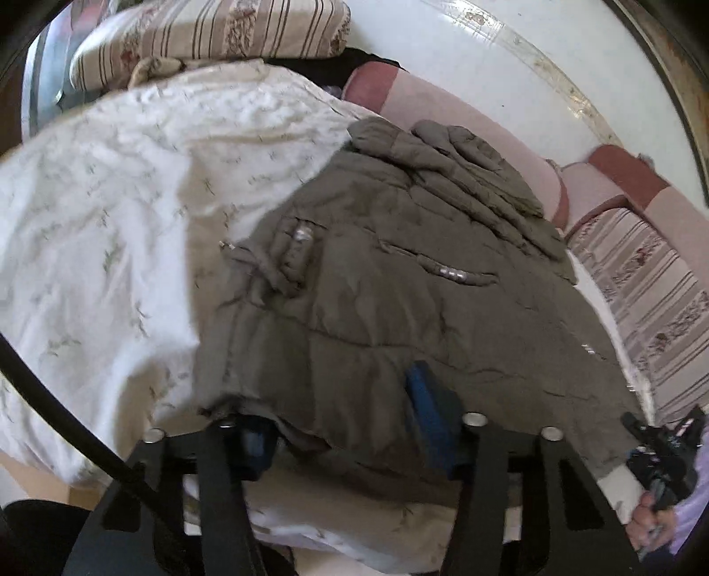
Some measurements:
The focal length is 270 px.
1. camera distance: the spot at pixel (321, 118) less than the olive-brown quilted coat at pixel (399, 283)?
No.
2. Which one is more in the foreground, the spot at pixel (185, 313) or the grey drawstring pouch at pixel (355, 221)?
I can't answer that: there isn't a grey drawstring pouch in the photo.
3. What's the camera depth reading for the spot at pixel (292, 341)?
It's about 10.5 cm away.
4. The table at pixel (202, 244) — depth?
The camera can't see the table from here.
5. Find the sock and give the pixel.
The camera can't see the sock from here.
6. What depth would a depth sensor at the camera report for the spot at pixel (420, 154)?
31.9 cm, roughly.
